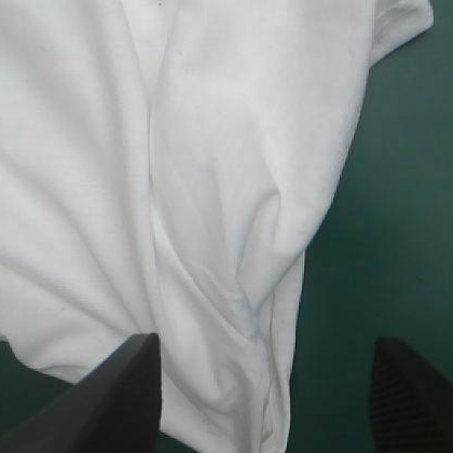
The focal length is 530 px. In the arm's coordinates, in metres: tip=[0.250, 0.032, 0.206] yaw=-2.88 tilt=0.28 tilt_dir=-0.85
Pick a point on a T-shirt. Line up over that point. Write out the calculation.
T-shirt: at (228, 324)
Going straight down, the gripper lands at: (296, 275)
Gap right in the picture ≈ -0.025 m
Gap up in the picture ≈ -0.015 m
Picture right, in the arm's axes = (cos(yaw), sin(yaw)) = (cos(-2.88), sin(-2.88)) = (-0.966, -0.259)
Picture up, in the arm's axes = (-sin(yaw), cos(yaw)) = (0.259, -0.966)
Move = gap right * picture right + gap up * picture up = -0.025 * (-0.966, -0.259) + (-0.015) * (0.259, -0.966) = (0.020, 0.021) m
Goal = tip + move = (0.250, 0.032) + (0.020, 0.021) = (0.270, 0.053) m
Length of the move = sqrt(0.020^2 + 0.021^2) = 0.029 m
Lined up before moving (within 0.02 m)? 0.029 >= 0.02, so no
